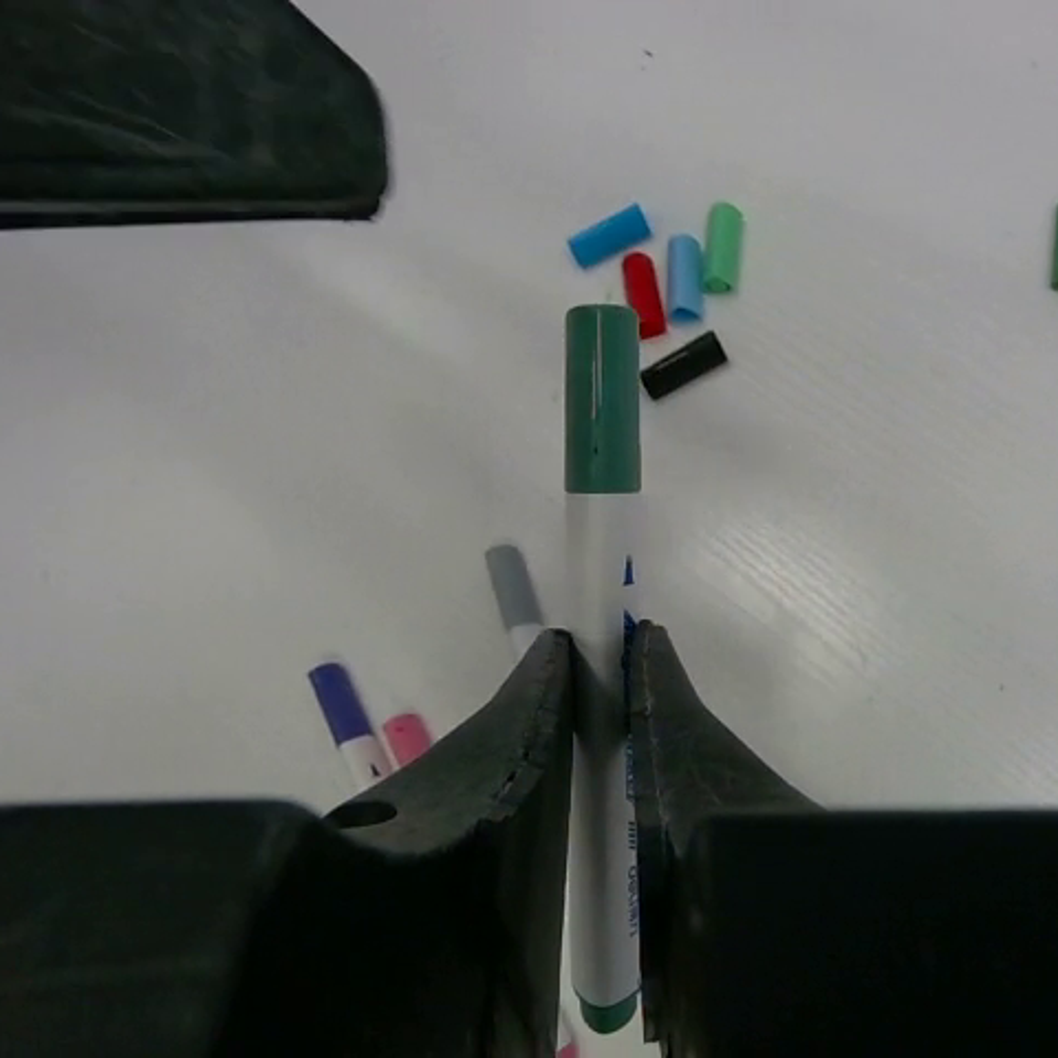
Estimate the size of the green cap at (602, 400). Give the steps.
Physical size ≈ 3.0 cm
Edge pixels: (602, 305), (602, 492)
Size in the image = 492 - 305 = 187 px
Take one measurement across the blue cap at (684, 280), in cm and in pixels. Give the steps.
Physical size ≈ 3.3 cm
Edge pixels: (684, 234), (684, 322)
Size in the image = 322 - 234 = 88 px
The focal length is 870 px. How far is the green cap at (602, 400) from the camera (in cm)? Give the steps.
Distance = focal length * physical size / size in the image = 870 * 3.0 / 187 = 14.0 cm
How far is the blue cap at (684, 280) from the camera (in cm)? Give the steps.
Distance = focal length * physical size / size in the image = 870 * 3.3 / 88 = 32.6 cm
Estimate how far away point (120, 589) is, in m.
0.35
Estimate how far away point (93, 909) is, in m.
0.03
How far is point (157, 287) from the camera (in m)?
0.38
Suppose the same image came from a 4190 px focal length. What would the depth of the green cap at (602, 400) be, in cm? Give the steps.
Distance = focal length * physical size / size in the image = 4190 * 3.0 / 187 = 67.2 cm
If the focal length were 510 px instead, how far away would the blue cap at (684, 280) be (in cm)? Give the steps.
Distance = focal length * physical size / size in the image = 510 * 3.3 / 88 = 19.1 cm
